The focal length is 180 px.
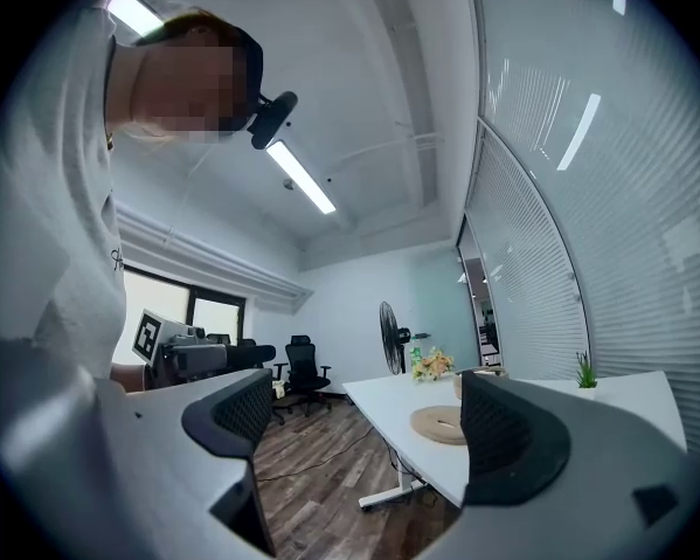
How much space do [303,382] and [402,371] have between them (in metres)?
1.490

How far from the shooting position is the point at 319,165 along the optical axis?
2299mm

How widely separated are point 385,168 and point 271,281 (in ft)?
8.132

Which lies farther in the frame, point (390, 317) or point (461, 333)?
point (461, 333)

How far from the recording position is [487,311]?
1996 mm

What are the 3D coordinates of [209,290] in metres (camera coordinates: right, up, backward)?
(-2.055, -0.135, -2.237)

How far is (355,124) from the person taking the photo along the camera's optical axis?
178.5 cm

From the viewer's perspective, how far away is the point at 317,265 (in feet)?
11.577

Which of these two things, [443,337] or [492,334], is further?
[443,337]

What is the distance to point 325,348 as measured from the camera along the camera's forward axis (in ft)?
9.578

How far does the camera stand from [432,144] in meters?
1.803

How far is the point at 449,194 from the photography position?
83.22 inches

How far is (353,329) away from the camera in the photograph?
9.206 feet

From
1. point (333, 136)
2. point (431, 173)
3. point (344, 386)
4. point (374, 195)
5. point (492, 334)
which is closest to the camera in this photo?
point (344, 386)

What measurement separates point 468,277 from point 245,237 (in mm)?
3461

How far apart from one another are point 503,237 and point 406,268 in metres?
1.703

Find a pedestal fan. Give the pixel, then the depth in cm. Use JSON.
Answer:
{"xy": [392, 330], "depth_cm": 171.6}

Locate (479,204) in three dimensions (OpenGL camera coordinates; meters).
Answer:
(1.181, 0.716, -1.328)
